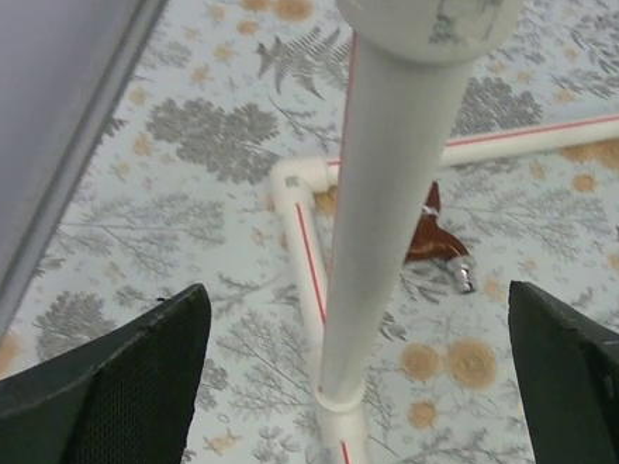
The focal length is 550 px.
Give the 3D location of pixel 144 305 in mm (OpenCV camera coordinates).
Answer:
(-126, 57, 440)

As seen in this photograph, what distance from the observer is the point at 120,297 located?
44.4cm

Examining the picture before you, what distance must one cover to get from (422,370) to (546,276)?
0.446 ft

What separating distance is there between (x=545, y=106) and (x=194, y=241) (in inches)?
14.23

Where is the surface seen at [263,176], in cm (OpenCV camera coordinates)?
(-3.9, -4.9, 49.4)

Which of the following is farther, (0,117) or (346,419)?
(0,117)

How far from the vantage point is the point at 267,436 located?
1.292ft

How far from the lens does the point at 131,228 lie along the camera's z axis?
0.471 meters

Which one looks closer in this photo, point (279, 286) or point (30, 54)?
point (279, 286)

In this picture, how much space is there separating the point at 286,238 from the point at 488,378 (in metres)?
0.192

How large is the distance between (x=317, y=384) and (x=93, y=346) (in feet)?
0.933

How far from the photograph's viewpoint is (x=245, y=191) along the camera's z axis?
1.597 feet

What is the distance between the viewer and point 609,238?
1.512 ft

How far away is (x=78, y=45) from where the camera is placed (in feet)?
1.882

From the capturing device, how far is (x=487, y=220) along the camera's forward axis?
1.547 feet

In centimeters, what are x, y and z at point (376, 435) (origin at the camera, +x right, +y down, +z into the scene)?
(4.8, 14.5, 39.2)

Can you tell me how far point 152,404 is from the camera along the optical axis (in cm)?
11.1

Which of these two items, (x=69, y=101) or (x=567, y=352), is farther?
(x=69, y=101)

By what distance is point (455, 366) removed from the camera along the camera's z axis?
41.3cm

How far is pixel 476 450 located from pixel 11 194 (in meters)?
0.444

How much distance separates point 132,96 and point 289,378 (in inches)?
12.06

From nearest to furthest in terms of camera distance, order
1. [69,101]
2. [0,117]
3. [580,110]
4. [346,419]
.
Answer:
1. [346,419]
2. [0,117]
3. [580,110]
4. [69,101]

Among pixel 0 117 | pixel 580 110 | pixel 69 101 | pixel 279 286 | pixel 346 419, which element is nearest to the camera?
pixel 346 419
